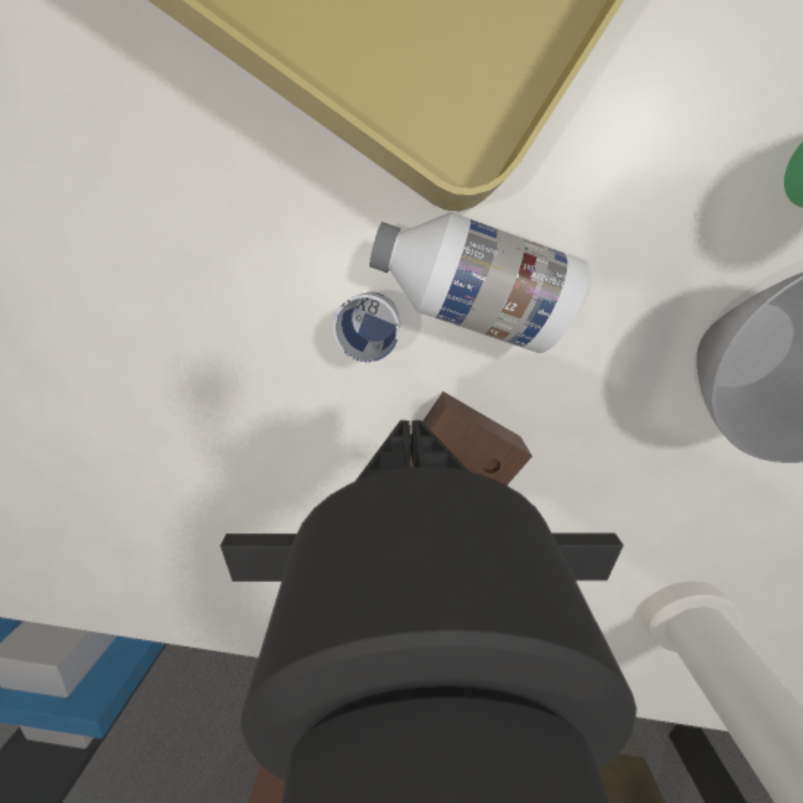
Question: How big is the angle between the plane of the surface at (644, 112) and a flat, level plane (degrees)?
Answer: 0

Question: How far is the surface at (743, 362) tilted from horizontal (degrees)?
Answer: 0

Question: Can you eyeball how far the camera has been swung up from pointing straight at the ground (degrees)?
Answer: 21

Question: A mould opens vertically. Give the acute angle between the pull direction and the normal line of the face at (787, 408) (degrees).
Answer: 60

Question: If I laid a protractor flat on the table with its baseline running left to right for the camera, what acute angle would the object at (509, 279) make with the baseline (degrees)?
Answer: 18

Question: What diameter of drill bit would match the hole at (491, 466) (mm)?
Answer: 15

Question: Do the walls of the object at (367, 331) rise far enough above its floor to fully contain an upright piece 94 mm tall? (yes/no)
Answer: no

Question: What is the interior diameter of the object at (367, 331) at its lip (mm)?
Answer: 43

